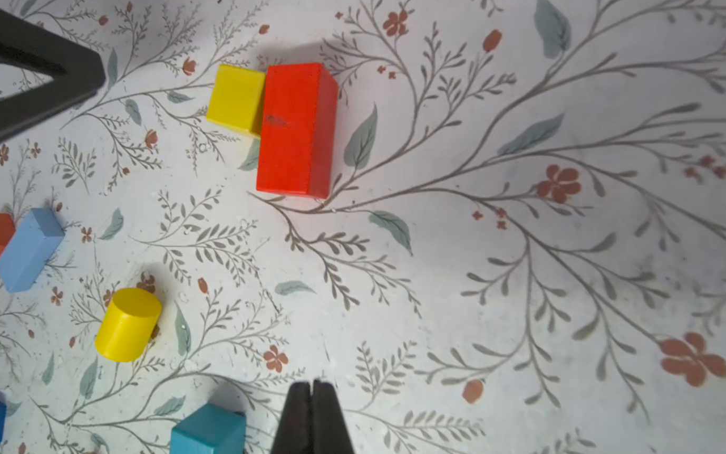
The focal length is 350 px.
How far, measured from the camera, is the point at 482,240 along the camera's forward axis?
17.4cm

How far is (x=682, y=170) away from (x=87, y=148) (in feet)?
1.132

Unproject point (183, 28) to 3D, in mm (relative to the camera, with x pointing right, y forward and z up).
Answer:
(-122, 216, 126)

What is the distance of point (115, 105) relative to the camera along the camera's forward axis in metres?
0.232

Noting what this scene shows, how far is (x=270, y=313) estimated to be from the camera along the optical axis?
201mm

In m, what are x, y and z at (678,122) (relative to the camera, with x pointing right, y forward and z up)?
(0.123, 0.157, 0.039)

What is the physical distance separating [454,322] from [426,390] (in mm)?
34

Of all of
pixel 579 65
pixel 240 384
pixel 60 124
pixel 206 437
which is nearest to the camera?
pixel 579 65

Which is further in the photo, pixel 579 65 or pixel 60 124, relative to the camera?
pixel 60 124

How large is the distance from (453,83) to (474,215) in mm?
61

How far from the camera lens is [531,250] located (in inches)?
6.68

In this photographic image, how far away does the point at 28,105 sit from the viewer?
0.402 ft

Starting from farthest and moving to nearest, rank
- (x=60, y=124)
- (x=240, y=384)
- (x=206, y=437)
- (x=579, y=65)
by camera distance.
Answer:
(x=60, y=124), (x=240, y=384), (x=206, y=437), (x=579, y=65)

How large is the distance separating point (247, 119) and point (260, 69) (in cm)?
5.0

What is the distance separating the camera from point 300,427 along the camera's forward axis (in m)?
0.076

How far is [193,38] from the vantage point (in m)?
0.215

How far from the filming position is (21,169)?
259 mm

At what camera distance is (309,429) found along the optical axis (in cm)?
7.7

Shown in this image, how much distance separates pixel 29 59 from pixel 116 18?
0.427ft

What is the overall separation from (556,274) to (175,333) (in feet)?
0.705

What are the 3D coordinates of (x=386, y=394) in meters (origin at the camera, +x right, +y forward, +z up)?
(0.010, 0.186, -0.077)

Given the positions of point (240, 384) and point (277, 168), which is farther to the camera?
point (240, 384)

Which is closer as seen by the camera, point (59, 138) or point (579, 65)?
point (579, 65)
